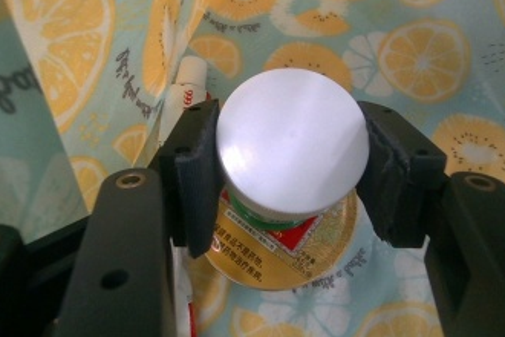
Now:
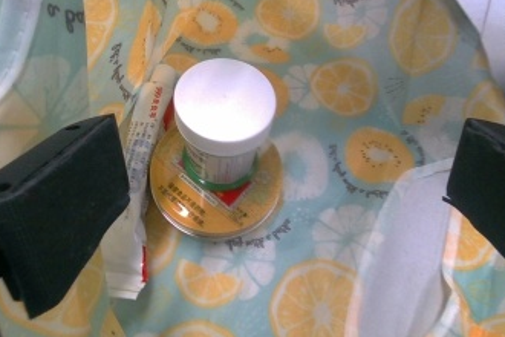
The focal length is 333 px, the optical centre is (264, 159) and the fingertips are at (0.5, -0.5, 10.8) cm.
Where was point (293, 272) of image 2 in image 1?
[374, 318]
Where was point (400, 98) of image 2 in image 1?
out of view
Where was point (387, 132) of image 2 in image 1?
[486, 119]
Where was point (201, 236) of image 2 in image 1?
[258, 289]
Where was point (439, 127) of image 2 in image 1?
out of view
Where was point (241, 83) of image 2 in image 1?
[307, 106]
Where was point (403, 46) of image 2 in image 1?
out of view
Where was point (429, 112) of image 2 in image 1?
out of view
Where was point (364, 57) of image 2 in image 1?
[452, 16]
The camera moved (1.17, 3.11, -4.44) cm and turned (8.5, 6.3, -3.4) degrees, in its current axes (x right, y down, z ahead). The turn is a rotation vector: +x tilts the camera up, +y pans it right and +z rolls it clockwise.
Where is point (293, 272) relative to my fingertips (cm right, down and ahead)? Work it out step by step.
In image 1: (374, 318)
Lens distortion: small
Without the rotation = (374, 318) rotated by (-8.5, -6.3, 3.4) degrees = (331, 384)
Shift in y = 384 - 272 = 112 px
Pixels from centre = 384 - 159 = 225 px
Depth = (focal length * move down - pixels from centre * move ahead) / shift = (333 * 3.11 - 225 * (-4.44)) / 112 = (1035.63 - (-999)) / 112 = 2034.63 / 112 = 18.2 cm
Right of the camera = (x - centre x) * depth / focal length = (293 - 264) * 18.2 / 333 = 1.6 cm
Down from the camera = (y - centre y) * depth / focal length = (272 - 159) * 18.2 / 333 = 6.2 cm
Offset = (right, down, depth) - fingertips = (1.6, 6.2, 18.2) - (0.5, -0.5, 10.8) = (1.1, 6.7, 7.4) cm
Is that point where the fingertips would close? no
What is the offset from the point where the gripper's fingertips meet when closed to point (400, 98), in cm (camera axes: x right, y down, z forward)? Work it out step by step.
In image 1: out of view, so can't triangulate
Estimated depth: about 22.9 cm
Right of the camera = (x - centre x) * depth / focal length = (400 - 264) * 22.9 / 333 = 9.4 cm
Down from the camera = (y - centre y) * depth / focal length = (98 - 159) * 22.9 / 333 = -4.2 cm
Offset = (right, down, depth) - fingertips = (9.4, -4.2, 22.9) - (0.5, -0.5, 10.8) = (8.9, -3.7, 12.1) cm
Is that point where the fingertips would close? no
